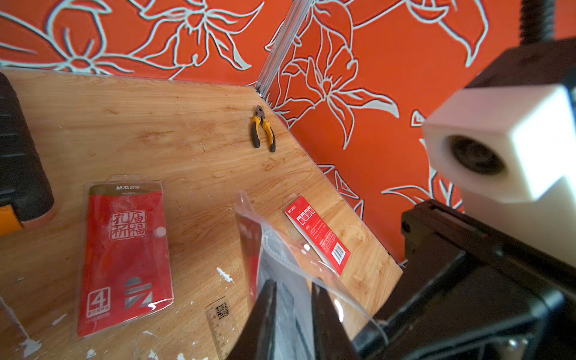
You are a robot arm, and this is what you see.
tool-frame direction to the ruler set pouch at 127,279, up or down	down
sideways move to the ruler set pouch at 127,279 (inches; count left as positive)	7
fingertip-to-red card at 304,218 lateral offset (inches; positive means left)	-1
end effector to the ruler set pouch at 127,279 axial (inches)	4
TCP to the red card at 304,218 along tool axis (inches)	11
